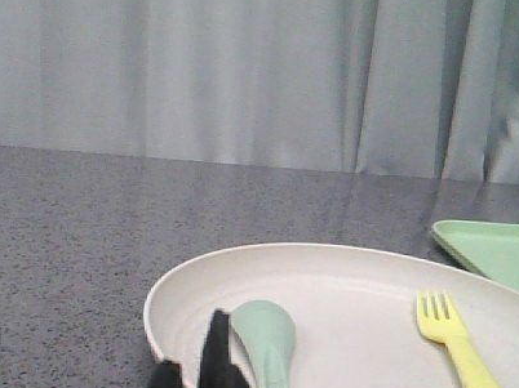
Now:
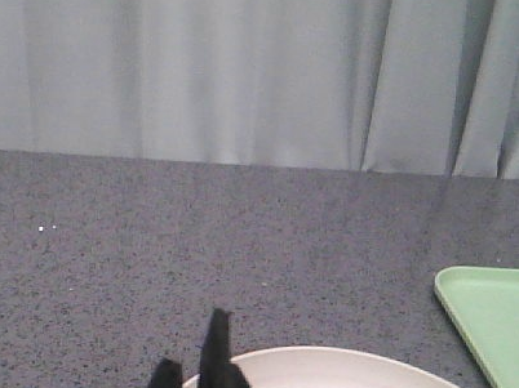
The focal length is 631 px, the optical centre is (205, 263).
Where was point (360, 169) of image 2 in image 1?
[354, 171]
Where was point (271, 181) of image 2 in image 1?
[270, 174]
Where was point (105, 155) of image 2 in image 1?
[110, 154]
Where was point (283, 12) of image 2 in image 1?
[278, 18]
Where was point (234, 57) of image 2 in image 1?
[233, 60]
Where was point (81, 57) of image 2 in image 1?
[92, 58]
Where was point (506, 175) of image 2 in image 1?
[492, 179]
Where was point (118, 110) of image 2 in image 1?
[124, 109]
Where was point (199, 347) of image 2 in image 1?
hidden
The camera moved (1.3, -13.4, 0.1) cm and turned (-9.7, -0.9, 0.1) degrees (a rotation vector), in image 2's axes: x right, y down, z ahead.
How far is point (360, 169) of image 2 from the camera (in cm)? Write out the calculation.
Match in image 1: (354, 171)
Lens distortion: small
Corrected for the turn = (354, 171) rotated by (9.7, 0.9, -0.1) degrees = (371, 57)
Parallax in y = 57 − 169 = -112 px
Pixels from centre = 57 − 263 = -206 px
Depth = (focal length × move down − pixels from centre × move ahead) ÷ parallax = (631 × (-13.4) − (-206) × 0.1) ÷ (-112) = (-8455.4 − (-20.6)) ÷ (-112) = -8434.8 ÷ (-112) = 75.3 cm
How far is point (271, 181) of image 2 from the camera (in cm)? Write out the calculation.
Match in image 1: (270, 174)
Lens distortion: small
Corrected for the turn = (270, 174) rotated by (9.7, 0.9, -0.1) degrees = (283, 61)
Parallax in y = 61 − 181 = -120 px
Pixels from centre = 61 − 263 = -202 px
Depth = (focal length × move down − pixels from centre × move ahead) ÷ parallax = (631 × (-13.4) − (-202) × 0.1) ÷ (-120) = (-8455.4 − (-20.2)) ÷ (-120) = -8435.2 ÷ (-120) = 70.3 cm
